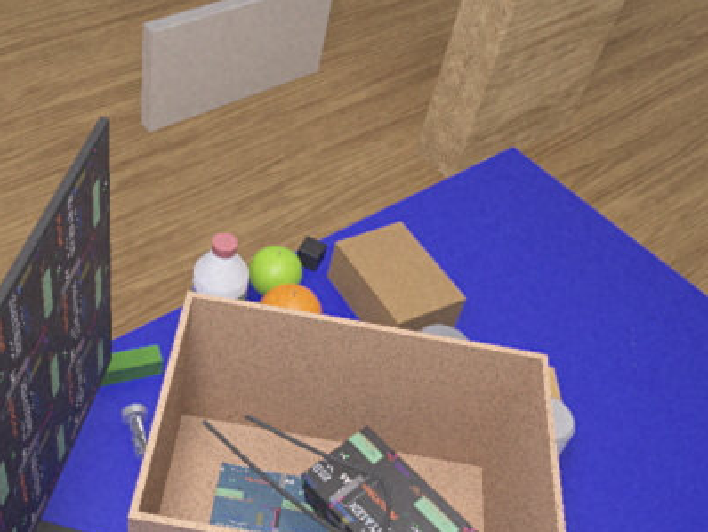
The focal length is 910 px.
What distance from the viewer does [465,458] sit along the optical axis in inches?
43.46

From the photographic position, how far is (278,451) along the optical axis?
3.527 ft

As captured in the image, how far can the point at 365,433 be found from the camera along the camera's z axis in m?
1.00

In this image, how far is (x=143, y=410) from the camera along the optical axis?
1.05 m

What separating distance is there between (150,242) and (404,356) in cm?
130.9

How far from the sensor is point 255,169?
7.893 ft

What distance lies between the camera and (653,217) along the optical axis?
2.57 m

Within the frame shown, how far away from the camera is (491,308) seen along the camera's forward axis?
1.30 m

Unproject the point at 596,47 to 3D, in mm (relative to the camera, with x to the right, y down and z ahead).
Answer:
(664, -601, 2565)

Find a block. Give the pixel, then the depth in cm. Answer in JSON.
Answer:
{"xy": [134, 365], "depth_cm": 108.7}

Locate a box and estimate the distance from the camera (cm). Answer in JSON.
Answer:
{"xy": [365, 506], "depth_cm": 93.9}

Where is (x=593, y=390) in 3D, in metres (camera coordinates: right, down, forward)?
(0.316, 0.165, 1.236)

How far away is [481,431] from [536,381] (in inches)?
5.02

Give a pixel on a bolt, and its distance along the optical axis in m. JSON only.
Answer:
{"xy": [136, 422], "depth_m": 1.041}

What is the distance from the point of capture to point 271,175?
2403 millimetres
